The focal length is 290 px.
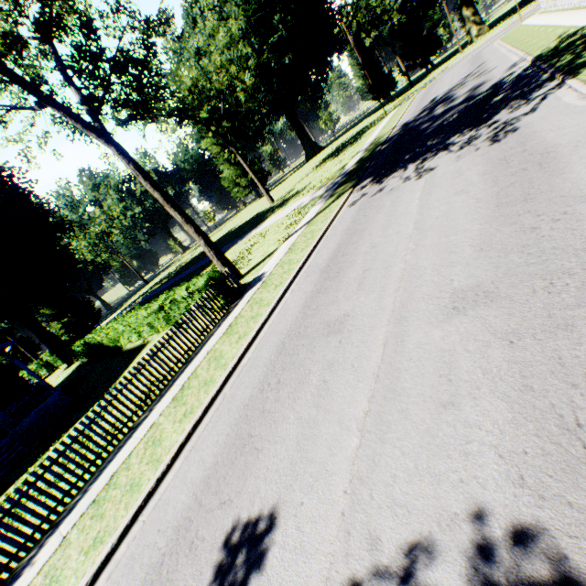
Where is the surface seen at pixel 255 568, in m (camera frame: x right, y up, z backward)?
(-0.45, -3.31, -3.52)

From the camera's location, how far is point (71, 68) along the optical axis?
14.2 metres

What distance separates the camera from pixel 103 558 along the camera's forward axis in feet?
16.8

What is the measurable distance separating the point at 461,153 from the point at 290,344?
9431mm

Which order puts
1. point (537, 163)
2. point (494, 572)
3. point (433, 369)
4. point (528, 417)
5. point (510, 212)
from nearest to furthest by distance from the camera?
1. point (494, 572)
2. point (528, 417)
3. point (433, 369)
4. point (510, 212)
5. point (537, 163)

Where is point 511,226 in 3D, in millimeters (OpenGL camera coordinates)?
(4207, 1279, -5645)

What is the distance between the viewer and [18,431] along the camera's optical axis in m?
15.1

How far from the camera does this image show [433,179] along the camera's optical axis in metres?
10.2

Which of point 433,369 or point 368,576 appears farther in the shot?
point 433,369

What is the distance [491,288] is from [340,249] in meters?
6.01

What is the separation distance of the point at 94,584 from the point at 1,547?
373 centimetres

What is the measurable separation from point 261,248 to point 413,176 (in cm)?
1036

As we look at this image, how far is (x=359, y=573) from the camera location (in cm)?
288

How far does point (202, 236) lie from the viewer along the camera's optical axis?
14797 mm

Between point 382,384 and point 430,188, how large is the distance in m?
7.77

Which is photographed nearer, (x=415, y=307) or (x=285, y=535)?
(x=285, y=535)

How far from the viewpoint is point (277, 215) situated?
2712 cm

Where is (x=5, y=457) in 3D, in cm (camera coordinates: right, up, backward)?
(-1358, -775, -1381)

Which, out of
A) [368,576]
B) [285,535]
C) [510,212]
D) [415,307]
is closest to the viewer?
[368,576]

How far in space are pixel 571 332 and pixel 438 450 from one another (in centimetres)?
211

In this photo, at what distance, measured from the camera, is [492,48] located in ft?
96.3

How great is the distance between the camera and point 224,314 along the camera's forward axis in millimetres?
12180

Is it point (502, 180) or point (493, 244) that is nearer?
point (493, 244)
